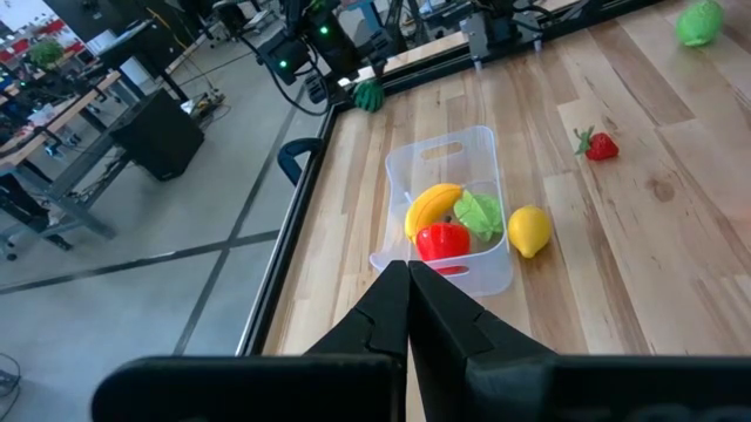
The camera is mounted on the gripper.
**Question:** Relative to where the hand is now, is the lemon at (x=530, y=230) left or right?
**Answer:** right

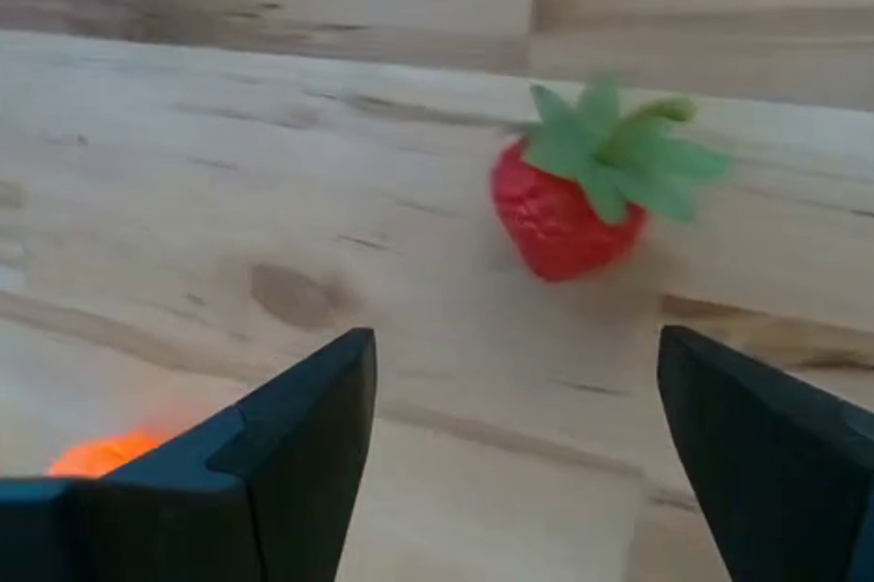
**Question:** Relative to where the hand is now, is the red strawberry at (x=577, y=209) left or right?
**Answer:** right

